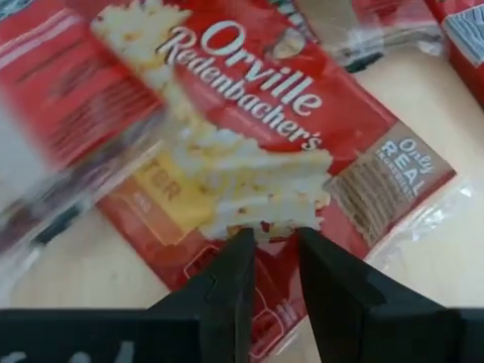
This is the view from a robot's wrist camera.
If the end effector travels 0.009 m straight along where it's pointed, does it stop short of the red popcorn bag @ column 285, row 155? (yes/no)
yes
